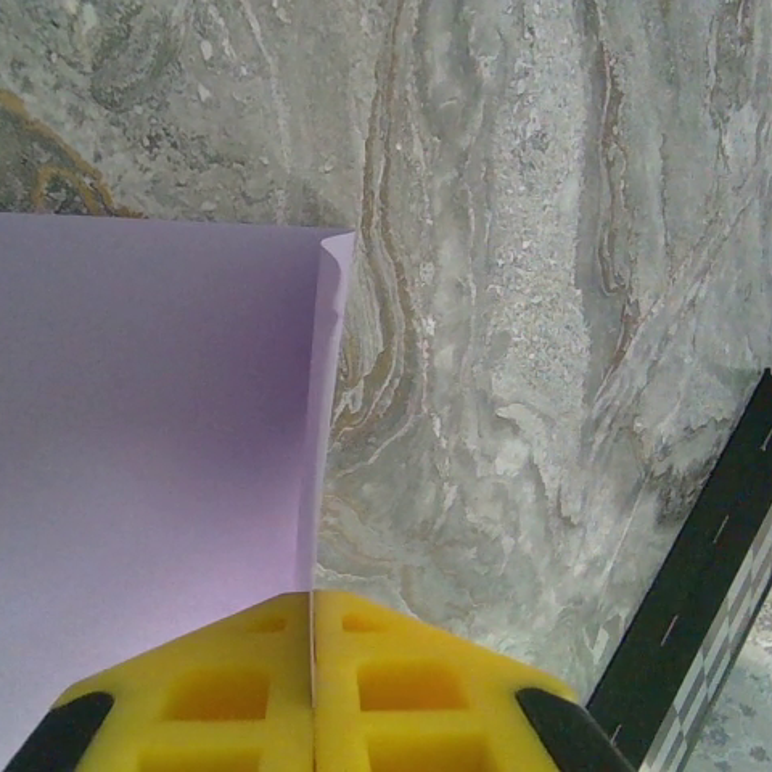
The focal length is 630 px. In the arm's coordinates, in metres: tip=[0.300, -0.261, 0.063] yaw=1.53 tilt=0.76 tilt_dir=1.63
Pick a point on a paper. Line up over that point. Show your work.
Paper: pixel (89, 398)
Spot straight below the gripper: (146, 503)
Gap right in the picture ≈ -0.008 m
Gap up in the picture ≈ 0.025 m
Picture right, in the arm's axes = (cos(yaw), sin(yaw)) = (cos(1.53), sin(1.53)) = (0.041, 0.999)
Picture up, in the arm's axes = (-sin(yaw), cos(yaw)) = (-0.999, 0.041)
Move = gap right · picture right + gap up · picture up = -0.008 · (0.041, 0.999) + 0.025 · (-0.999, 0.041) = (-0.025, -0.007) m
Target = tip + move = (0.300, -0.261) + (-0.025, -0.007) = (0.275, -0.268) m
Length of the move = √((-0.025)² + (-0.007)²) = 0.026 m
Lined up already (within 0.02 m)? 0.026 ≥ 0.02, so no
